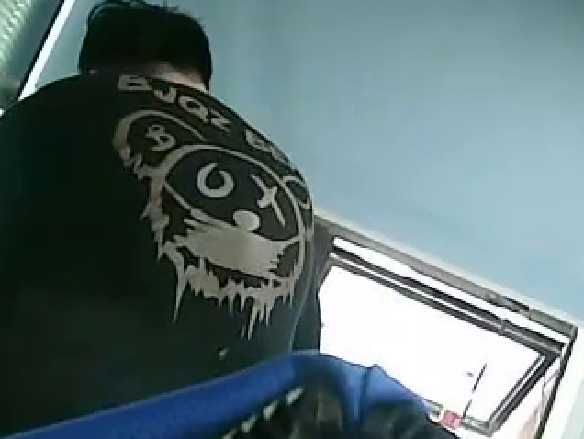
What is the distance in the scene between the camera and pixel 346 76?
2499 millimetres

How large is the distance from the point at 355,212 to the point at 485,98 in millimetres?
554

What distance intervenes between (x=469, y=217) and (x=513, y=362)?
46.3 cm

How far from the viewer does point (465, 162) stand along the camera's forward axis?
2.515m

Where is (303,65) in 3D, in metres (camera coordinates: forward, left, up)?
(2.488, -0.038, 0.452)

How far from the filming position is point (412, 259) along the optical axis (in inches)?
96.08

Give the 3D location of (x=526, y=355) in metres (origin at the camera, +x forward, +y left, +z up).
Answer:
(2.436, -0.709, -0.412)

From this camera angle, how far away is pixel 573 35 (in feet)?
8.585

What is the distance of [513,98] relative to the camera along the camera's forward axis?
2.563 m

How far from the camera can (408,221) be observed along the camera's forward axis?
246.5 cm

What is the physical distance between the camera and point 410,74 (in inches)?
99.53

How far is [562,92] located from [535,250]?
0.517 m

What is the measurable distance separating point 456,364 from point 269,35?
111.3 centimetres

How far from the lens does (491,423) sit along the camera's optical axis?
2402 millimetres

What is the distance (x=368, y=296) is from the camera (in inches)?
94.84

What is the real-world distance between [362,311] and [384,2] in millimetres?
935

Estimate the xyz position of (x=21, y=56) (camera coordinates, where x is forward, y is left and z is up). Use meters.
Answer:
(2.448, 0.739, 0.446)

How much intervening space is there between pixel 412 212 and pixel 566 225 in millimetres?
505
